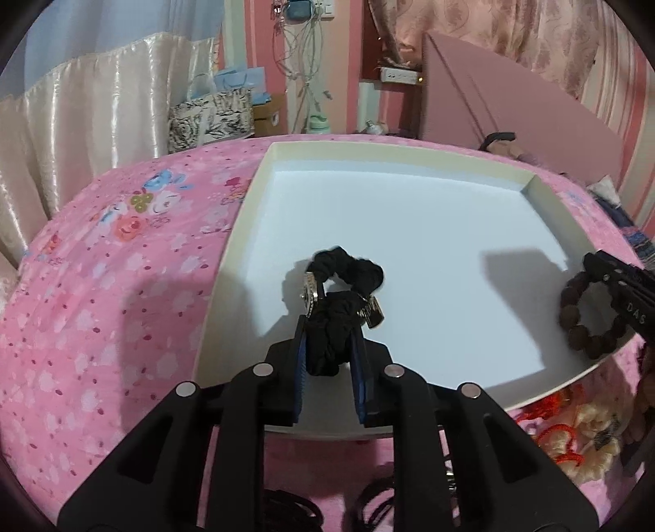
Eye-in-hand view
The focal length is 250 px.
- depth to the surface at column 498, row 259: 17.4 cm
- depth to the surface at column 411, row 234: 19.0 cm
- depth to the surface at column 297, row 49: 69.9 cm
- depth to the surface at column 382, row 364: 8.2 cm
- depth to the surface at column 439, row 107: 76.1 cm
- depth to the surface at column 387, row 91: 83.4 cm
